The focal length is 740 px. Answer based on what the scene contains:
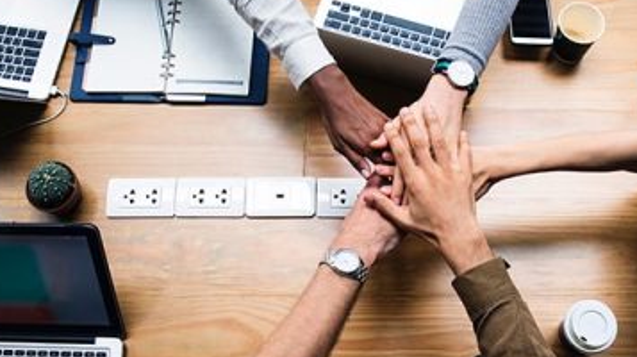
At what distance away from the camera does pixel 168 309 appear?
1.30 metres

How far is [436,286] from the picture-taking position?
1.28 m

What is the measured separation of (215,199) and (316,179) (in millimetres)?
186

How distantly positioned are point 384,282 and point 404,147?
24 centimetres

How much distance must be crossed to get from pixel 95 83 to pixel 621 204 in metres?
1.00

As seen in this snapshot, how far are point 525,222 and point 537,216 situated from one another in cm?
3

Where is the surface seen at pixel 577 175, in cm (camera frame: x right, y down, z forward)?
(47, 0, 133)

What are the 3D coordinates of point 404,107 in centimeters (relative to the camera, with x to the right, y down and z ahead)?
(16, -13, 138)

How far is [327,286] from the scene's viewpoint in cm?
116

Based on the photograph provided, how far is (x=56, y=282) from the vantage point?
1.18m

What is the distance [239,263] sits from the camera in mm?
1322

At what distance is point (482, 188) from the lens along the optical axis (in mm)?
1285

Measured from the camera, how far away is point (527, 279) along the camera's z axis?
1.27m

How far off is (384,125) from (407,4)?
0.71 ft

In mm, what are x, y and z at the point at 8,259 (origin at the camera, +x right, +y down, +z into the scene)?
(-468, 123, 1156)

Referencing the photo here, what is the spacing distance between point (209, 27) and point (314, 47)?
0.80 feet

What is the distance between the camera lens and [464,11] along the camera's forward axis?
1288mm

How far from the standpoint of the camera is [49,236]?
3.64 feet
